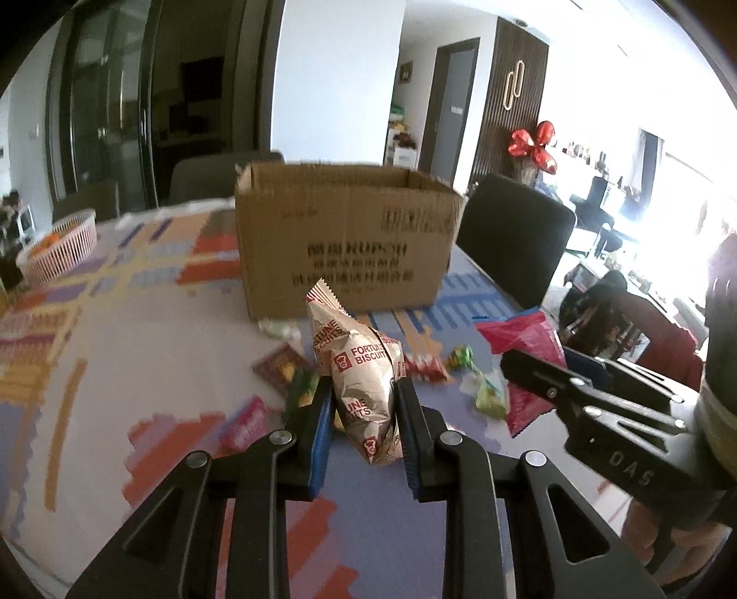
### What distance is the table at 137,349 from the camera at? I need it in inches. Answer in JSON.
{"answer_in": 9.6}

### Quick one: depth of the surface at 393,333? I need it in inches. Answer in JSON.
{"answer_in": 12.5}

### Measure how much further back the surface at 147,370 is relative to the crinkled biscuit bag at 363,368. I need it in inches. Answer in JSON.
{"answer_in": 5.0}

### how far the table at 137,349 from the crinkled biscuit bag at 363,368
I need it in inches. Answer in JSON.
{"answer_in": 11.6}

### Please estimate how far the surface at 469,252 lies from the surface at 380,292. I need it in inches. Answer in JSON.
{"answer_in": 24.9}

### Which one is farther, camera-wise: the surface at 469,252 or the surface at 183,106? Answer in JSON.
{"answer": "surface at 183,106"}

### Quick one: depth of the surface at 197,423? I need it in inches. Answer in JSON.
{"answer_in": 7.9}

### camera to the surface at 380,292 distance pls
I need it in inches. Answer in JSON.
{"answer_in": 12.5}

